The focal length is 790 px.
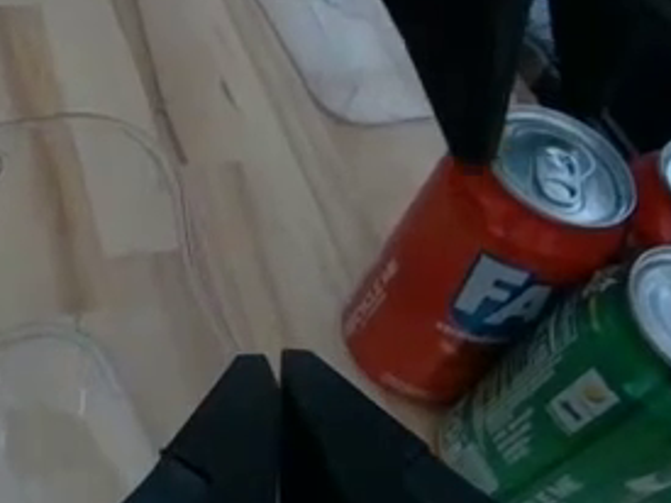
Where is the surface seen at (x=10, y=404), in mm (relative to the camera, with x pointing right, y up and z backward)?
(-123, -58, -285)

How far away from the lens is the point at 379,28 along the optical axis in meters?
0.517

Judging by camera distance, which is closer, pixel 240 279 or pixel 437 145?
pixel 240 279

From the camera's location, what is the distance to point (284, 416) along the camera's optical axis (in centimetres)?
8.6

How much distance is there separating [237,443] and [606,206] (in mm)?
222

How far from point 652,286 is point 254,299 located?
162 mm

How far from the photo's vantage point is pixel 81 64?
0.407 m

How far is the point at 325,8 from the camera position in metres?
0.512

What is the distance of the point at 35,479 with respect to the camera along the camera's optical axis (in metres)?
0.272

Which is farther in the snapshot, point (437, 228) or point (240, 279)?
point (240, 279)

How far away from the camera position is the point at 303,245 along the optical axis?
0.385m

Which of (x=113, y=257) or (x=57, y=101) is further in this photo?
(x=57, y=101)

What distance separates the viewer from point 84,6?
434 mm

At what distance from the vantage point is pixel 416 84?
49.4 cm

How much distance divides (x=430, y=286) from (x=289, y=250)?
9.9 centimetres

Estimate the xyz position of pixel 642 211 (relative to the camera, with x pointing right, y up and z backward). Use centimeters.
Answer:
(10.5, 1.4, -30.3)

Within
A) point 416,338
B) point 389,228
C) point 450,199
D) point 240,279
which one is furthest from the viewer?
point 389,228

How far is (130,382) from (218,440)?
0.246 m

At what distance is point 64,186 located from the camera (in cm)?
35.4

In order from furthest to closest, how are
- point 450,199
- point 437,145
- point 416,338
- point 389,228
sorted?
point 437,145
point 389,228
point 416,338
point 450,199

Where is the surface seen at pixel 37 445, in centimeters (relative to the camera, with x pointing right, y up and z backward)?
(-11.0, -7.2, -28.0)

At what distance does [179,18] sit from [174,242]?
6.57 inches

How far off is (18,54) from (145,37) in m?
0.074
